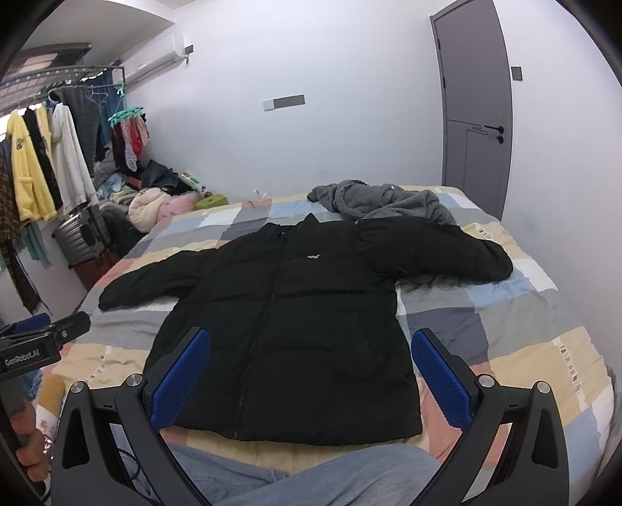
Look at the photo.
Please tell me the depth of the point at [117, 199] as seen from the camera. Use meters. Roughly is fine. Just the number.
1.52
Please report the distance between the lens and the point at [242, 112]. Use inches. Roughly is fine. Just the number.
65
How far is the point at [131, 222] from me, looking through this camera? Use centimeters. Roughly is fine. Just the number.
161
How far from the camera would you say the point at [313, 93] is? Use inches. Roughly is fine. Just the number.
62
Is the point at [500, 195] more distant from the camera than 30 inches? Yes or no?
Yes
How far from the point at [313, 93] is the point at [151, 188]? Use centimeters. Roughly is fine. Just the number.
155
